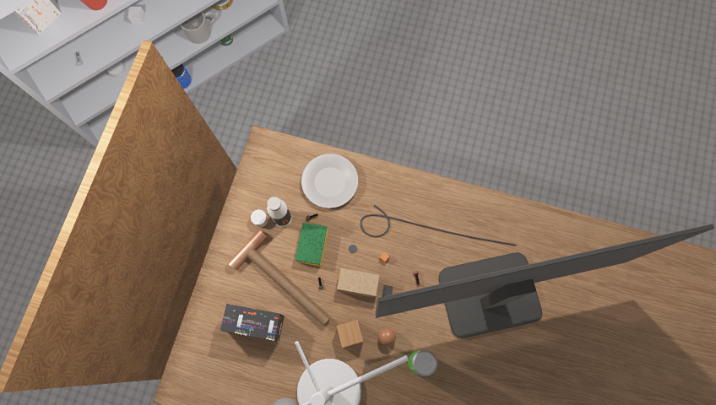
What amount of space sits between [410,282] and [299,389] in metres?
0.36

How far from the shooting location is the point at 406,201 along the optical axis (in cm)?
147.3

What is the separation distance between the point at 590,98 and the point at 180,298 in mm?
1649

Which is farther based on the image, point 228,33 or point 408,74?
point 408,74

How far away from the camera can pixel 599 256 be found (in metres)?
1.00

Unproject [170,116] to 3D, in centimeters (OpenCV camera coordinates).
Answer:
(-45.6, -21.0, 142.8)

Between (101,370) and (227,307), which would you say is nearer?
(227,307)

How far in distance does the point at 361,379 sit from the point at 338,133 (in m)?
1.23

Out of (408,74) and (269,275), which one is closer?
(269,275)

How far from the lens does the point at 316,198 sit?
1.47 meters

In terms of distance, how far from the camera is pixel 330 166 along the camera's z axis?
149.5cm

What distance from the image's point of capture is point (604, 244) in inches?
56.58

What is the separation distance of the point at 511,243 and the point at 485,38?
1154mm

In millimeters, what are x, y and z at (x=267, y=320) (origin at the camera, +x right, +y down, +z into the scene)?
(-205, 266, 1327)

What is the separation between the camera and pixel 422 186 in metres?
1.48

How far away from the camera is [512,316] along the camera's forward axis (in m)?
1.39

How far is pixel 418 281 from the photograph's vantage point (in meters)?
1.41
